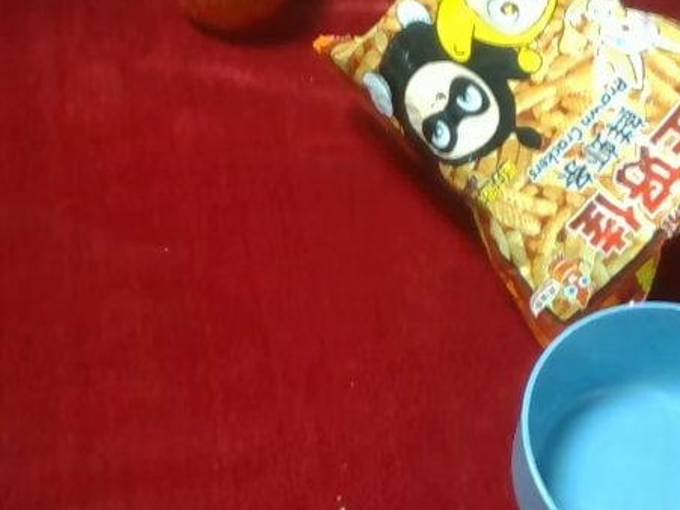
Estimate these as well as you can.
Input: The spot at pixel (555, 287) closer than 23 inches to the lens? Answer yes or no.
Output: Yes.
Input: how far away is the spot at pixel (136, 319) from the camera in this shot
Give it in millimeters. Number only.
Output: 416
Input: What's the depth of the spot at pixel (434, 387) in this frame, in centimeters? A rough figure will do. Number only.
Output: 40
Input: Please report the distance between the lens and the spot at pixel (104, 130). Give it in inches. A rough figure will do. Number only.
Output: 19
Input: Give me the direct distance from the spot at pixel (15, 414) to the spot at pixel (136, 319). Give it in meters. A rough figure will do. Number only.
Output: 0.07
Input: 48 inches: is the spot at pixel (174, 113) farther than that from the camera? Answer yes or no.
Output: No.
